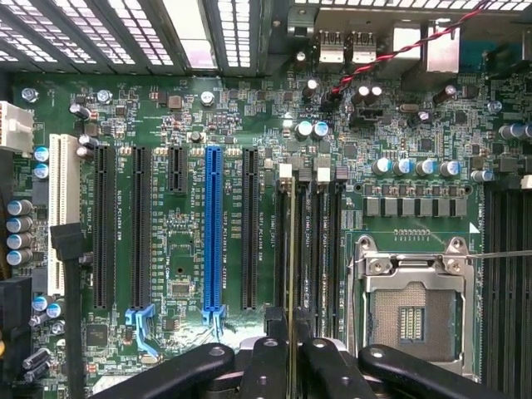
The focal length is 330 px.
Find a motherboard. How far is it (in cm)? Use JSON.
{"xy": [228, 199], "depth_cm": 19.0}
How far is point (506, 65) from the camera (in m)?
0.184
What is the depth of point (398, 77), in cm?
19.2
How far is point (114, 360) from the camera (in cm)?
18.8
